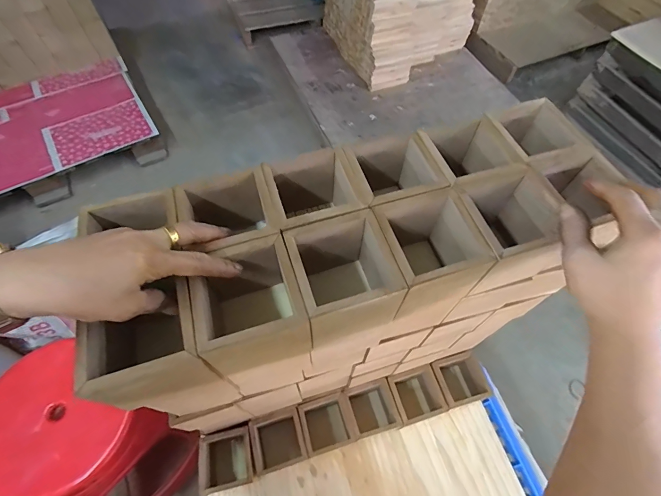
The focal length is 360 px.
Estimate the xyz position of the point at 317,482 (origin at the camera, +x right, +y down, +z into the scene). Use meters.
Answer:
(-0.024, 0.442, 0.684)

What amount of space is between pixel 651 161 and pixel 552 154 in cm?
170.0

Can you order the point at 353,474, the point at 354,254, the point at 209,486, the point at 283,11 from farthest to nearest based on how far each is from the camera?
the point at 283,11 → the point at 353,474 → the point at 209,486 → the point at 354,254

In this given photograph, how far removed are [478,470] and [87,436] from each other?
753 millimetres

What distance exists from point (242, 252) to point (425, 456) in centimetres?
63.6

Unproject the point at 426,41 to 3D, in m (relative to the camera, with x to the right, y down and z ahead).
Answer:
(0.462, -0.998, 1.748)

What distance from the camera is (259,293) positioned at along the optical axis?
15.68 inches

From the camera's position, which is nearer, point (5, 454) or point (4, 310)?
point (4, 310)

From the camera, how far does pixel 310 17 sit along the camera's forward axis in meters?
2.174

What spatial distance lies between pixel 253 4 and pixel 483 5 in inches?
52.03

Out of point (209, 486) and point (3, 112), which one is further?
point (3, 112)

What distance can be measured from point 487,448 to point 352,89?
156.7 cm

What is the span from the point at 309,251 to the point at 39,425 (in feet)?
2.327

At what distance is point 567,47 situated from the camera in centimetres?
201.1

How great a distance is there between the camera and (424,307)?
1.267 ft

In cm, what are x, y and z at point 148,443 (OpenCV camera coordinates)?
(-36.9, 39.6, 73.4)

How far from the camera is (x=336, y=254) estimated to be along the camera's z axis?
389mm

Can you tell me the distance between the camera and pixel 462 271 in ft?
1.059

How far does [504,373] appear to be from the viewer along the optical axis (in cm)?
128.6

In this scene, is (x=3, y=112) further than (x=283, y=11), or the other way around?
(x=283, y=11)

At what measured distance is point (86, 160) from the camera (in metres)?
1.487

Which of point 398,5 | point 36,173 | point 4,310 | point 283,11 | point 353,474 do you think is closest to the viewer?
point 4,310

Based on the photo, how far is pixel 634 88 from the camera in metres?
1.570
